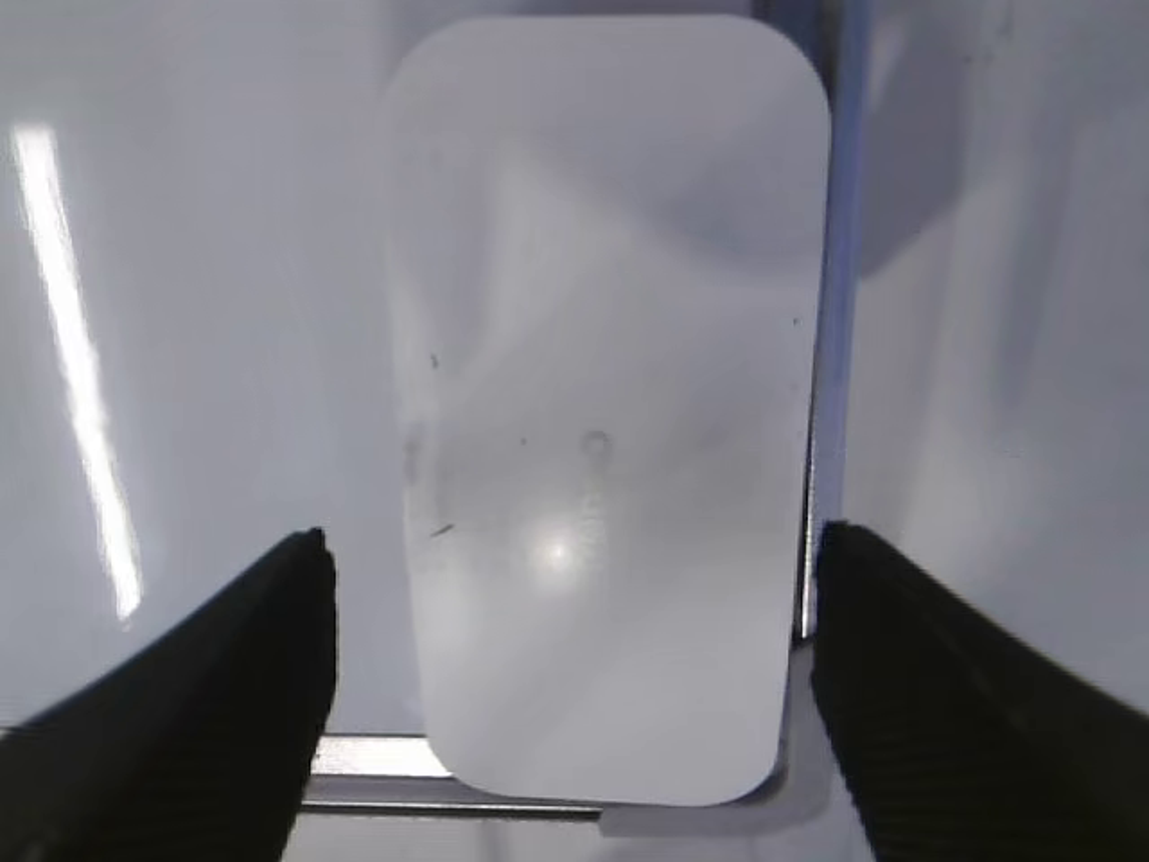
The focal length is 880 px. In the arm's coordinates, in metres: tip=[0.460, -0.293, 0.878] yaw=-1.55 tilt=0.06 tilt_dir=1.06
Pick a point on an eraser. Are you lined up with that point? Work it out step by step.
Eraser: pixel (604, 394)
Where the gripper would land: (575, 494)
Gap right in the picture ≈ 0.004 m
Gap up in the picture ≈ 0.017 m
Picture right, in the arm's axes = (cos(yaw), sin(yaw)) = (cos(-1.55), sin(-1.55)) = (0.021, -1.000)
Picture up, in the arm's axes = (-sin(yaw), cos(yaw)) = (1.000, 0.021)
Move = gap right × picture right + gap up × picture up = 0.004 × (0.021, -1.000) + 0.017 × (1.000, 0.021) = (0.017, -0.004) m
New position = tip + move = (0.460, -0.293) + (0.017, -0.004) = (0.477, -0.297) m
Length of the move = √(0.017² + (-0.004)²) = 0.017 m
Lined up (within 0.02 m)? 0.017 < 0.02, so yes
